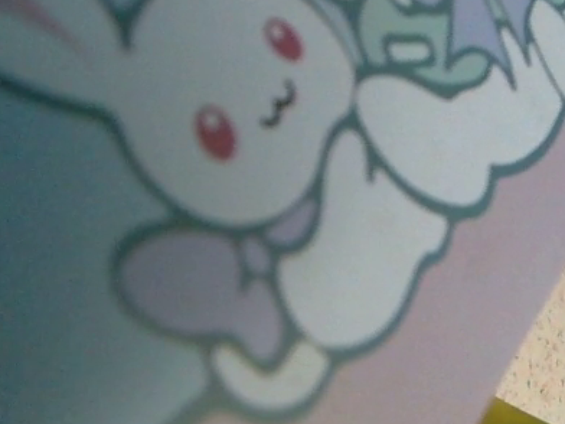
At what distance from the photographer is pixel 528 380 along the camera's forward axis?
0.594ft

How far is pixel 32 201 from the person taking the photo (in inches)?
1.21

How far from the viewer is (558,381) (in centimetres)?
19.4

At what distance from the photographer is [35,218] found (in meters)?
0.031

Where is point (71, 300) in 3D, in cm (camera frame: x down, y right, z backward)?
(0.5, -1.1, -3.1)

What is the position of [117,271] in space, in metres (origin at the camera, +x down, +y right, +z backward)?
(0.003, -0.009, -0.033)

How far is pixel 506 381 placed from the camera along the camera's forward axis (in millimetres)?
173

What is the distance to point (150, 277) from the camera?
34 mm

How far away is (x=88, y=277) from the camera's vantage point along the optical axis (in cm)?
3.2

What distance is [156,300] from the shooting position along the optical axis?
0.034 metres

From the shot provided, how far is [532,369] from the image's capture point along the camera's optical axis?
0.604 ft
